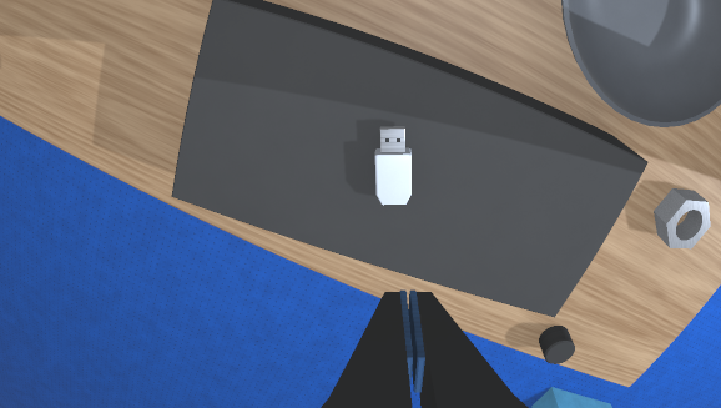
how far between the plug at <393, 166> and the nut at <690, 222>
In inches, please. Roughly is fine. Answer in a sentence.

They're about 10 in apart.

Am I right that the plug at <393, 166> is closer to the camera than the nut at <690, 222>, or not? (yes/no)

yes

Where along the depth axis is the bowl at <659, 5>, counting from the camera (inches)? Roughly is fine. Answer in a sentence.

Its depth is about 9 in.

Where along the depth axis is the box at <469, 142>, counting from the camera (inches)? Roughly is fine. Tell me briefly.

About 9 in.

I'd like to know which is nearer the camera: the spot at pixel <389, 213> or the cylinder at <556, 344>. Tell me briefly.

Looks like the spot at pixel <389, 213>.

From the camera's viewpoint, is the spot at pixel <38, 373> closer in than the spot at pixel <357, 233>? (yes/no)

no

